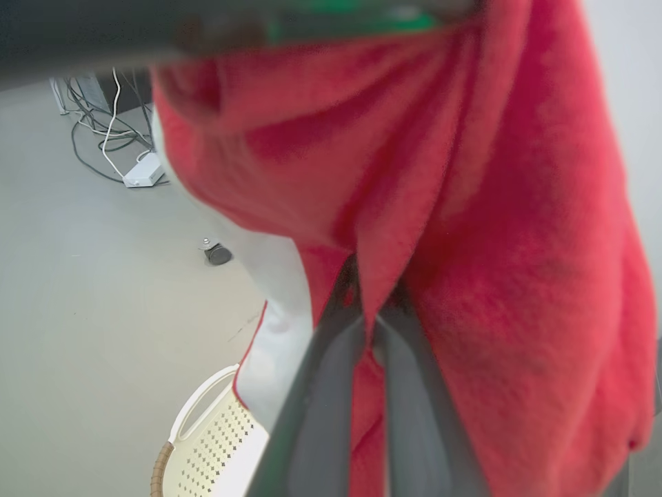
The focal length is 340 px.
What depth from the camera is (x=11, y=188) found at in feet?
3.81

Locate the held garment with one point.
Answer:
(484,241)

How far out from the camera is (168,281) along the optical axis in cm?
81.8

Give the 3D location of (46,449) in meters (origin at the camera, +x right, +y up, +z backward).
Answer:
(-0.446, -0.315, -0.554)

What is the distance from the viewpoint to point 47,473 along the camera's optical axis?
20.78 inches

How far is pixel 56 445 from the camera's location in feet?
1.83

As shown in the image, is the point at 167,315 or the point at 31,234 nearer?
the point at 167,315

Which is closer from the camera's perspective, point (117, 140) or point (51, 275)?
point (51, 275)

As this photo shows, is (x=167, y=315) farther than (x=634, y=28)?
Yes

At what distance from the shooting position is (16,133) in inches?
59.34

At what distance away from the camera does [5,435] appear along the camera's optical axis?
574mm

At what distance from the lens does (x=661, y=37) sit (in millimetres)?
325

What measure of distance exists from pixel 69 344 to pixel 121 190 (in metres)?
0.59

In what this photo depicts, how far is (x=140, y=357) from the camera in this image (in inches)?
26.36

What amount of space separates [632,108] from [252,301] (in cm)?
73.8

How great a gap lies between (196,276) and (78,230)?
419 millimetres

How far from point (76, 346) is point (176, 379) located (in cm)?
23.2

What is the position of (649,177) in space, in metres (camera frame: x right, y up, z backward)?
(0.444, 0.100, -0.407)
